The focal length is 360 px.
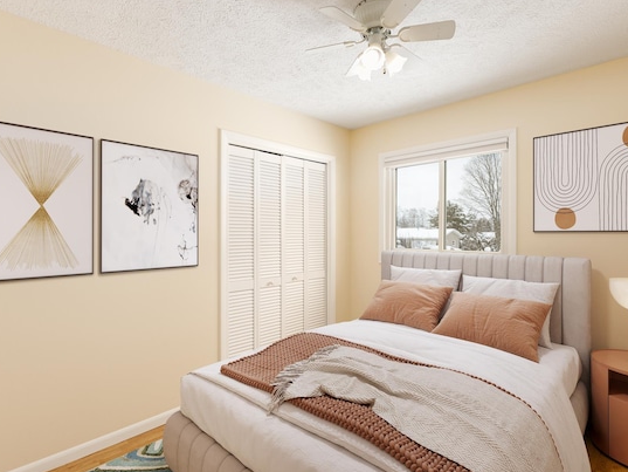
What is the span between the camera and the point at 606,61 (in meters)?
2.56

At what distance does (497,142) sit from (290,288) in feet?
7.77

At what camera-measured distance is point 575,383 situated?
225 cm

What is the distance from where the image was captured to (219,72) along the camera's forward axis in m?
2.80

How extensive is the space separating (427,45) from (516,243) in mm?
1757

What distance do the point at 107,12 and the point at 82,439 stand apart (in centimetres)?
261

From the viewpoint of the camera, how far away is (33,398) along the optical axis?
2.16m

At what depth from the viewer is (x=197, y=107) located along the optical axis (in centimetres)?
295

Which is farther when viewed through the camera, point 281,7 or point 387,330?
point 387,330

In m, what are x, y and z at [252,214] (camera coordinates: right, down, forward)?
(-0.58, -0.20, 3.38)

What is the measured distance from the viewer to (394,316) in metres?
2.87

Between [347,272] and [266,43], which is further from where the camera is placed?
[347,272]

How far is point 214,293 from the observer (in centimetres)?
308

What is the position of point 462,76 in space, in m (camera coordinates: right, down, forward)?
(1.17, -1.25, 2.83)

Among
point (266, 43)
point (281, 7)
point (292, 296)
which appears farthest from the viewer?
point (292, 296)

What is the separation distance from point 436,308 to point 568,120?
5.78 ft

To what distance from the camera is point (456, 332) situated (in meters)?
2.46

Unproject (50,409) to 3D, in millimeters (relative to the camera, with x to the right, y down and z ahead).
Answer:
(-1608, 1060, 2220)

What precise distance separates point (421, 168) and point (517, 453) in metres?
2.93

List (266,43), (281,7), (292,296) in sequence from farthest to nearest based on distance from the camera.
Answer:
(292,296) > (266,43) > (281,7)

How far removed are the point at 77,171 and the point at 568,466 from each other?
3.07 m

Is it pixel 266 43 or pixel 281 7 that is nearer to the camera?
pixel 281 7

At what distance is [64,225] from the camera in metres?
2.26
